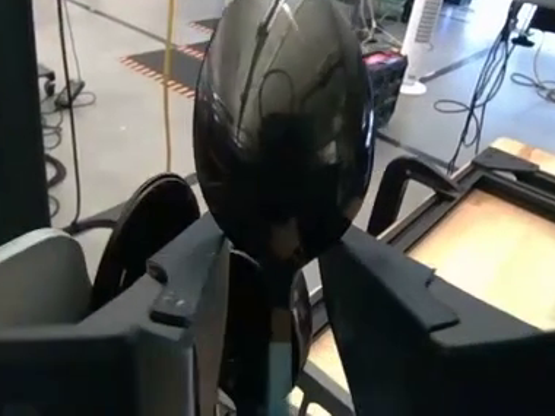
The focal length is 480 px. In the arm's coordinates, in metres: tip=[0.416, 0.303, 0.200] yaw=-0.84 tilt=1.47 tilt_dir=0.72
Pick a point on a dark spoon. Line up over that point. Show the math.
Dark spoon: pixel (281, 132)
Where the gripper would land: (281, 240)
Gap right in the picture ≈ -0.005 m
Gap up in the picture ≈ -0.017 m (measured parallel to the ground, though from here the point appears above the landing spot)
Picture right, in the arm's axes = (cos(yaw), sin(yaw)) = (cos(-0.84), sin(-0.84)) = (0.667, -0.745)
Picture up, in the arm's axes = (-sin(yaw), cos(yaw)) = (0.745, 0.667)
Move = gap right · picture right + gap up · picture up = -0.005 · (0.667, -0.745) + (-0.017) · (0.745, 0.667) = (-0.016, -0.008) m
New position = tip + move = (0.416, 0.303) + (-0.016, -0.008) = (0.400, 0.295) m
Length of the move = √((-0.016)² + (-0.008)²) = 0.018 m
Already lined up (within 0.02 m)? 0.018 < 0.02, so yes
